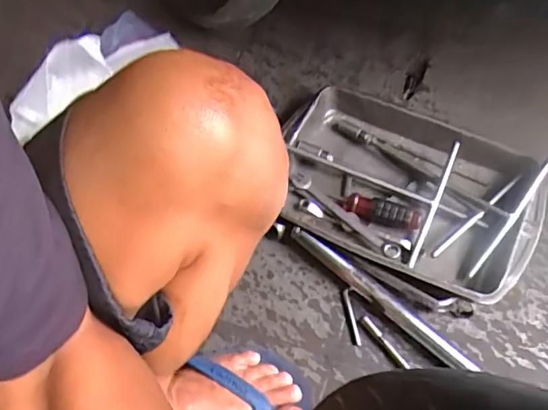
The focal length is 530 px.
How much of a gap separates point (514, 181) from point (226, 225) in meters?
0.534

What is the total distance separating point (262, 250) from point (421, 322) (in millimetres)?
228

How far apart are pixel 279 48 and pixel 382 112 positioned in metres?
0.222

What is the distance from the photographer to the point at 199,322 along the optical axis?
1.180 feet

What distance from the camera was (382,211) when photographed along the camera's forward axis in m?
0.711

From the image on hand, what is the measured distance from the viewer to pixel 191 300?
0.342 metres

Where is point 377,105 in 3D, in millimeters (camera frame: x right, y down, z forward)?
(154, -149, 783)

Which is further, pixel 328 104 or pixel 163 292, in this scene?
pixel 328 104

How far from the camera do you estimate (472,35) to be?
822mm

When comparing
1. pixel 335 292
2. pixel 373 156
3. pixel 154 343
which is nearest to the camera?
pixel 154 343

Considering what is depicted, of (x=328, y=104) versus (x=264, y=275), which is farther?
(x=328, y=104)

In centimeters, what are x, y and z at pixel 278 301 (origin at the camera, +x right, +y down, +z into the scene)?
(0.6, 12.7, 69.2)

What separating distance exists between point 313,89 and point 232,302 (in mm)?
383

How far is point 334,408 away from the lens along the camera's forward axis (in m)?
0.330

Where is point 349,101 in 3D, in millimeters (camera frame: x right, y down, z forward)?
(115, -160, 811)

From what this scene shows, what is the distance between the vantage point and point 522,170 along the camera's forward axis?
2.330 ft

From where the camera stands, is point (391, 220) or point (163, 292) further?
point (391, 220)

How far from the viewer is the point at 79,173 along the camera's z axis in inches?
11.54

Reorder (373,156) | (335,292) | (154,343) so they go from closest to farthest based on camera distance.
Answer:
(154,343)
(335,292)
(373,156)

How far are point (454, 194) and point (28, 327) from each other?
60.3 cm

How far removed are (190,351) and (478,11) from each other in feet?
2.117

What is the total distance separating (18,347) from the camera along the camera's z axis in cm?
25.8

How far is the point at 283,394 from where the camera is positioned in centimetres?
60.0
